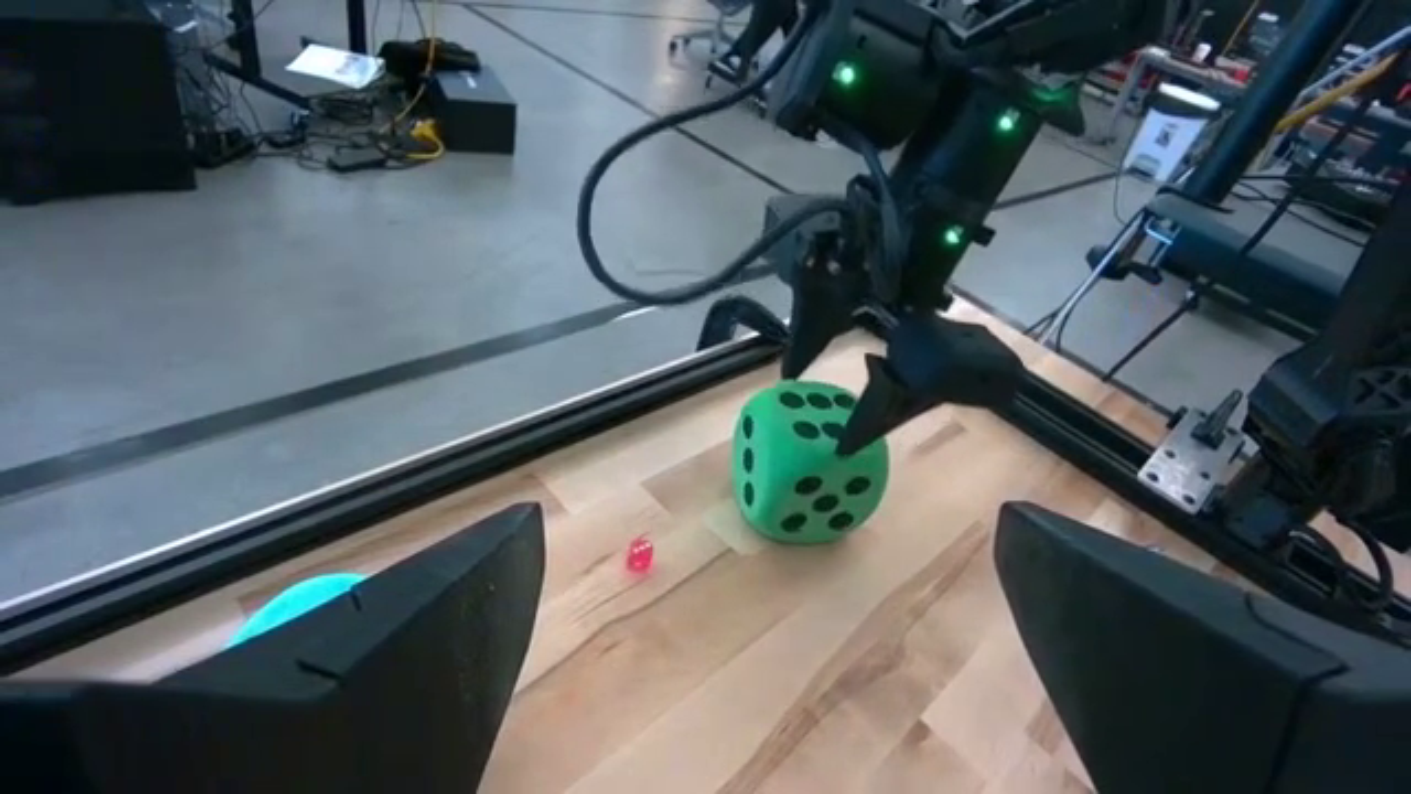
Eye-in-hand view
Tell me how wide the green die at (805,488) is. 10.0 cm
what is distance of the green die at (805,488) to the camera 43.2 cm
